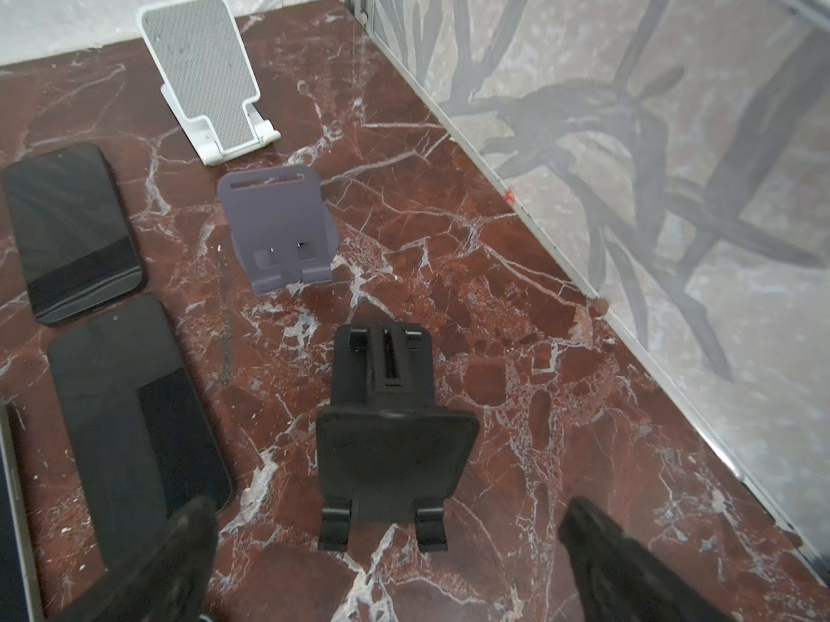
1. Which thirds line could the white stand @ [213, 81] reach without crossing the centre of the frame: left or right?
Left.
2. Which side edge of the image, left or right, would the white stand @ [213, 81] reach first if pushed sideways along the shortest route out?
Left.
